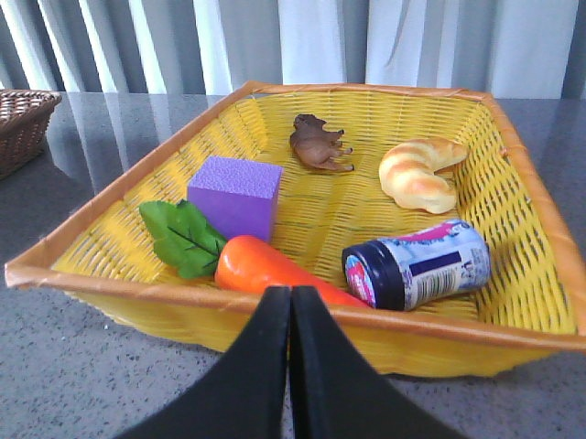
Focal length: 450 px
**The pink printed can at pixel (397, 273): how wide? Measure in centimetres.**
4.2

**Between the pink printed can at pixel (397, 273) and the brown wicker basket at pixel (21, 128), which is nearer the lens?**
pink printed can

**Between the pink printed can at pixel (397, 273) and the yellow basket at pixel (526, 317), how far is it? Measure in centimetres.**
7.0

